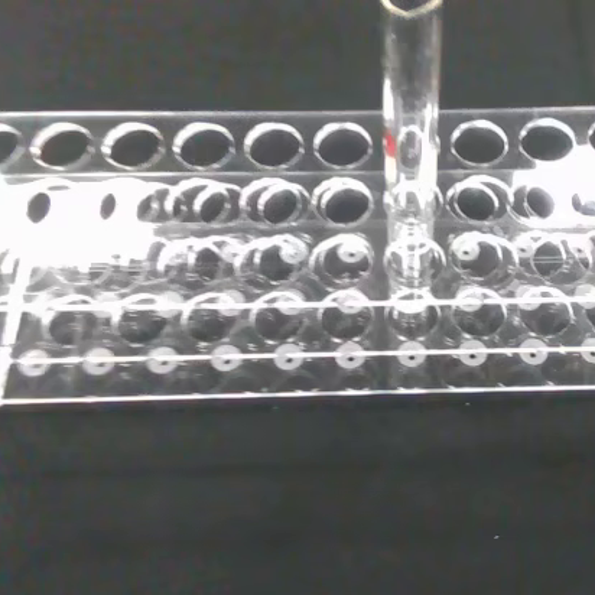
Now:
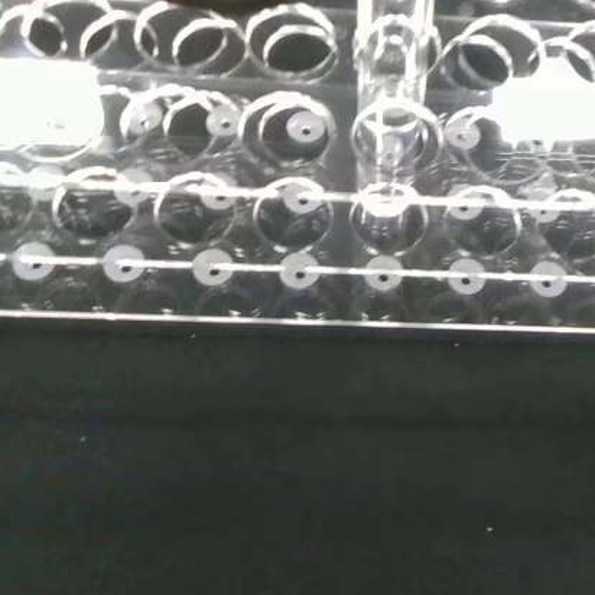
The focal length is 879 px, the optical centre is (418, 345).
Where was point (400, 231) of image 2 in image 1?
[423, 322]
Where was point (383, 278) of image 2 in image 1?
[411, 357]
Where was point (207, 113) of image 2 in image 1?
[281, 248]
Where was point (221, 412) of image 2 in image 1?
[298, 461]
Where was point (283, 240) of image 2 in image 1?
[338, 334]
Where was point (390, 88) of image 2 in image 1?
[409, 229]
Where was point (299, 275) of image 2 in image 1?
[350, 358]
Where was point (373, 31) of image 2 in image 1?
[396, 192]
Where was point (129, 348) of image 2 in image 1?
[230, 418]
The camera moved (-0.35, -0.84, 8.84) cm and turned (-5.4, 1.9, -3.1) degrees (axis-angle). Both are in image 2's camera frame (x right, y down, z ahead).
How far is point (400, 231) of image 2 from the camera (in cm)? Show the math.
Same point in image 1: (423, 322)
Lens distortion: small
With the camera's turn undone = (423, 322) rotated by (5.4, -1.9, 3.1) degrees = (397, 238)
Disparity in y = 238 - 231 = 7 px, too small to triangulate
Estimated depth ~ 22.1 cm
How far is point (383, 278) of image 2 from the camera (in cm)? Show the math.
Same point in image 1: (411, 357)
Lens distortion: small
With the camera's turn undone = (411, 357) rotated by (5.4, -1.9, 3.1) degrees = (383, 273)
Disparity in y = 273 - 278 = -5 px, too small to triangulate
Estimated depth ~ 24.9 cm
